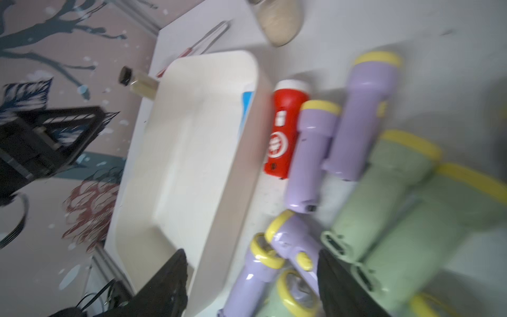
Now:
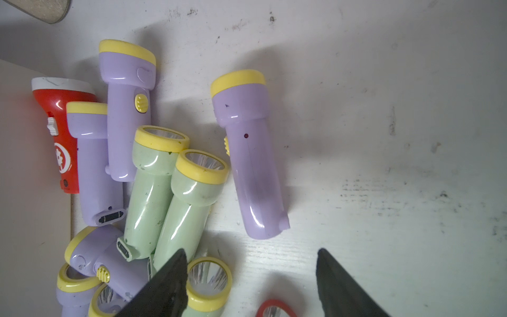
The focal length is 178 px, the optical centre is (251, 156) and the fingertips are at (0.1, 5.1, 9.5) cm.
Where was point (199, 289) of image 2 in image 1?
out of view
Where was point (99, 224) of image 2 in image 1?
[304, 211]
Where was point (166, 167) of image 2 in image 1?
[420, 175]
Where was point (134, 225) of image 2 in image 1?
[356, 224]
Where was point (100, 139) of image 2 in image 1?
[325, 136]
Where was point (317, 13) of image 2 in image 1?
out of view
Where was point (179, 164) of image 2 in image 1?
[457, 175]
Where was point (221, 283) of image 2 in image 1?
out of view
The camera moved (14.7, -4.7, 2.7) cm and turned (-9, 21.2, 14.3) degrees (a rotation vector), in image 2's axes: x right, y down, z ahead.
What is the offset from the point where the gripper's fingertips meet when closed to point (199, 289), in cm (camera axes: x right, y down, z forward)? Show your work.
Same point in image 1: out of view, so can't triangulate
Depth: about 14.7 cm
Right of the camera: about -4.4 cm
Down from the camera: about 10.3 cm
Offset = (right, down, depth) - fingertips = (-4.4, 10.3, 14.7) - (0.1, 5.1, 9.5) = (-4.5, 5.2, 5.2) cm
Would the fingertips close on that exact spot? no
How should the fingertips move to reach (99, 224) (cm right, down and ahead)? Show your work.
Same point in image 1: (304, 211)
Lens distortion: small
Corrected for the turn = (304, 211) rotated by (9, -21.2, -14.3) degrees = (244, 174)
Disparity in x = 244 - 99 = 145 px
Pixels from centre = 244 - 251 = -7 px
Depth = (focal length * move right - pixels from centre * move ahead) / disparity = (178 * 14.7 - (-7) * 2.7) / 145 = (2616.6 - (-18.9)) / 145 = 2635.5 / 145 = 18.2 cm
Right of the camera: about -15.7 cm
Down from the camera: about 6.5 cm
Offset = (right, down, depth) - fingertips = (-15.7, 6.5, 18.2) - (0.1, 5.1, 9.5) = (-15.8, 1.4, 8.7) cm
Would the fingertips close on that exact spot? no
